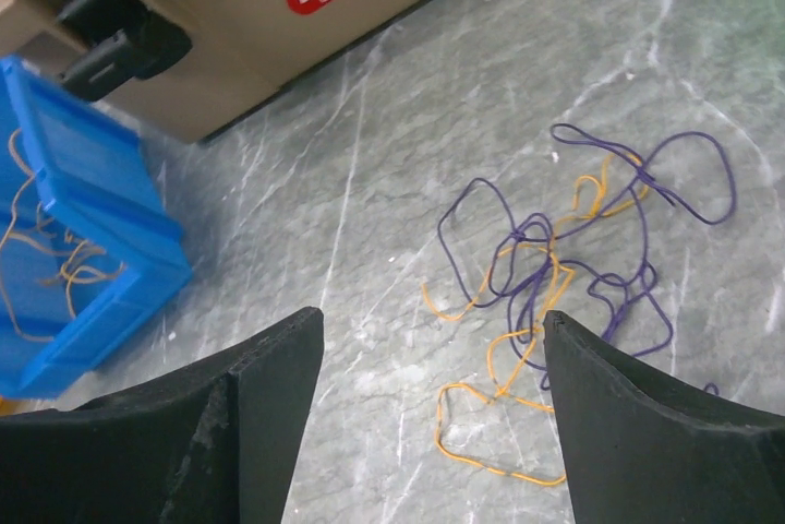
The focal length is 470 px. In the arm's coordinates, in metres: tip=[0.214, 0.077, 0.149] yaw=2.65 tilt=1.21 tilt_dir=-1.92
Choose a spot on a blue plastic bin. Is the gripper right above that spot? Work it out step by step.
Blue plastic bin: at (95, 191)
Spot straight below the gripper: (530, 363)
Offset right in the picture ≈ -0.292 m
Offset up in the picture ≈ 0.124 m
Picture right, in the arm's axes = (cos(yaw), sin(yaw)) = (cos(2.65), sin(2.65)) = (-0.882, 0.472)
Picture up, in the arm's axes = (-sin(yaw), cos(yaw)) = (-0.472, -0.882)
Move = offset right · picture right + offset up · picture up = -0.292 · (-0.882, 0.472) + 0.124 · (-0.472, -0.882) = (0.199, -0.247) m
New position = tip + move = (0.214, 0.077) + (0.199, -0.247) = (0.413, -0.170) m
Length of the move = √(0.199² + (-0.247)²) = 0.317 m
Lined up (within 0.02 m)? 0.317 ≥ 0.02, so no
